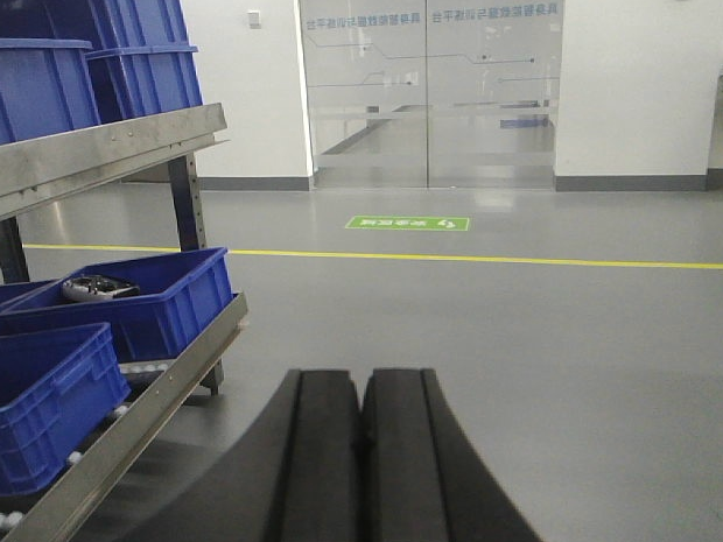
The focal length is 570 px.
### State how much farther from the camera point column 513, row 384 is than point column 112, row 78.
approx. 0.59m

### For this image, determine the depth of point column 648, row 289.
approx. 2.38m

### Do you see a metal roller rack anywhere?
yes

